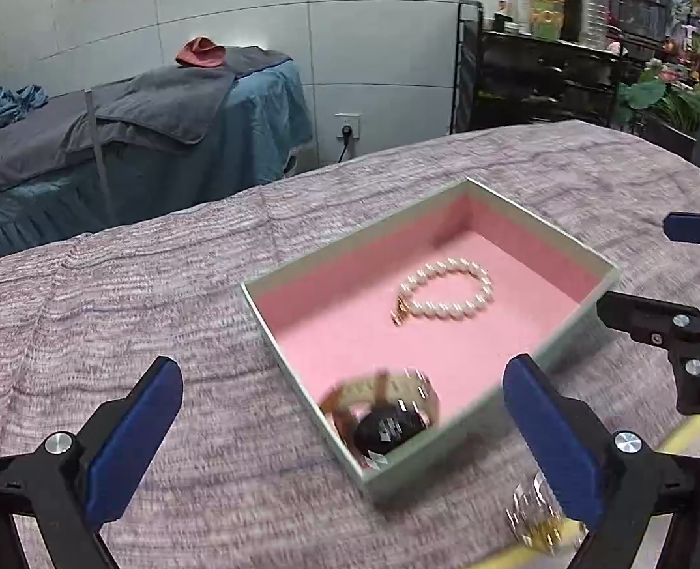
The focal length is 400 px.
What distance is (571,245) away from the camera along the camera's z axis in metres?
0.241

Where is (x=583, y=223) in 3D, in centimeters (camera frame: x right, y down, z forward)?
(21.2, -5.0, 31.7)

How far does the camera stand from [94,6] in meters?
1.073

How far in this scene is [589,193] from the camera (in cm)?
35.0

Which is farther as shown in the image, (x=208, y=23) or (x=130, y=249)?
(x=208, y=23)

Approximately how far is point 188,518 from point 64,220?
97.2 centimetres

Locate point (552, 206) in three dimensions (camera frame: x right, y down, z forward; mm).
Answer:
(193, -70, 342)

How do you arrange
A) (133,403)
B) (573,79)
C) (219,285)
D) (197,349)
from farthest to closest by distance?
(573,79) → (219,285) → (197,349) → (133,403)

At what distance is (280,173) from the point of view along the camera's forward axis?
3.001 ft

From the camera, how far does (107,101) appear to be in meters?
0.749

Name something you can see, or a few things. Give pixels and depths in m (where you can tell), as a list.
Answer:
- draped treatment bed (146, 128): 0.680 m
- watch (387, 418): 0.172 m
- purple woven cover (81, 343): 0.270 m
- pearl bracelet (446, 291)
- box (433, 454): 0.183 m

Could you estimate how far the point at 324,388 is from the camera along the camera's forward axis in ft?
0.800

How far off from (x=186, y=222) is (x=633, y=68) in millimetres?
4606

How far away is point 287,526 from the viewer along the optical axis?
0.589 feet

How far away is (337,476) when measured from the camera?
7.92 inches

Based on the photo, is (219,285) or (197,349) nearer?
(197,349)

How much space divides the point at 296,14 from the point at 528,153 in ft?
3.518

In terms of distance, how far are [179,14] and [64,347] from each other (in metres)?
1.382
